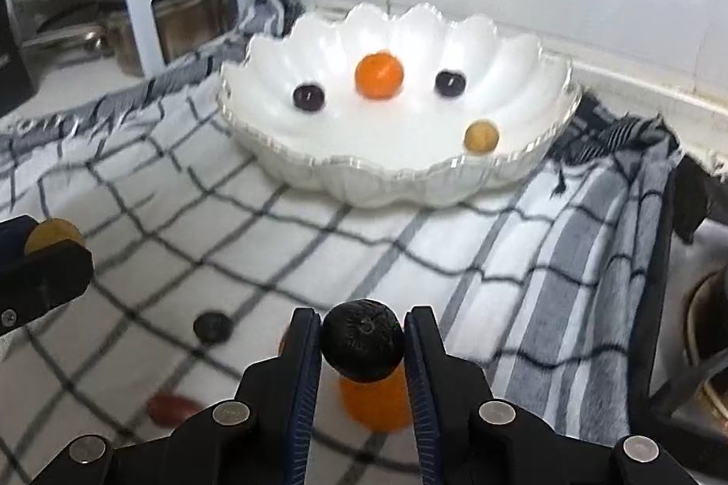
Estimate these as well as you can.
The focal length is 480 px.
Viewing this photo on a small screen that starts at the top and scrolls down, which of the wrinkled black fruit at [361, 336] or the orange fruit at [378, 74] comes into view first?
The orange fruit
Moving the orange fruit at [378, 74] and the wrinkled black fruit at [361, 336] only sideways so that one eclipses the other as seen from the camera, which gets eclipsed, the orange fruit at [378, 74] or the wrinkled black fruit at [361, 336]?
The orange fruit
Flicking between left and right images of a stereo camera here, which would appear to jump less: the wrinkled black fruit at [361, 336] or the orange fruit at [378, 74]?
The orange fruit
